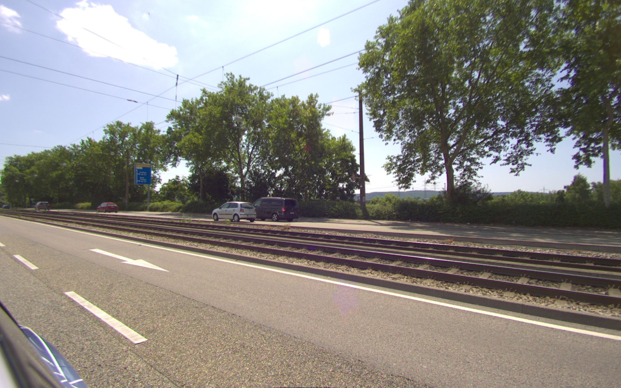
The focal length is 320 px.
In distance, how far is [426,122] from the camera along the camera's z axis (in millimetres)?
26577

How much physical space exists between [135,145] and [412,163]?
54903 mm

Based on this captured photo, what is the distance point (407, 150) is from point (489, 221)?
26.3 feet

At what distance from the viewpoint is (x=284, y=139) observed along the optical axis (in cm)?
3273

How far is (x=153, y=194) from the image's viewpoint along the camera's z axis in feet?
228

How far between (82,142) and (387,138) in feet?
181

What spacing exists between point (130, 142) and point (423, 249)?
6608 centimetres

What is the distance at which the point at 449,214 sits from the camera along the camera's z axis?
2364 centimetres

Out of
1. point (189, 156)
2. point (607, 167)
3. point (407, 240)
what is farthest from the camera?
point (189, 156)

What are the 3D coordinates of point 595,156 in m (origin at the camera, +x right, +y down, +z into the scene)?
(19.89, -2.47, 22.13)

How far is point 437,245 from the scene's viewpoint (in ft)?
35.1

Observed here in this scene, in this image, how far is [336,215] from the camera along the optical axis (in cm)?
2979

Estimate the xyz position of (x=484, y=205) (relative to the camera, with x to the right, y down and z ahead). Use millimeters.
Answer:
(12818, 860, 23139)

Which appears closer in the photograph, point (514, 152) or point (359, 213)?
point (514, 152)

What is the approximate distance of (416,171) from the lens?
2751cm

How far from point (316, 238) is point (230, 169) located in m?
32.7

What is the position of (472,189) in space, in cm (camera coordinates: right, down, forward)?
(1212, -26, 2353)

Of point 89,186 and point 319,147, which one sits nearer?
point 319,147

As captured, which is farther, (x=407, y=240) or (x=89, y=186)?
(x=89, y=186)

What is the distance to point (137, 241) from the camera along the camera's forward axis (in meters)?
12.3

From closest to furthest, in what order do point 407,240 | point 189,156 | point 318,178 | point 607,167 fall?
point 407,240, point 607,167, point 318,178, point 189,156

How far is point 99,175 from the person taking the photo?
59143 millimetres

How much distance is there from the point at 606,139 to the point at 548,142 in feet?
10.8
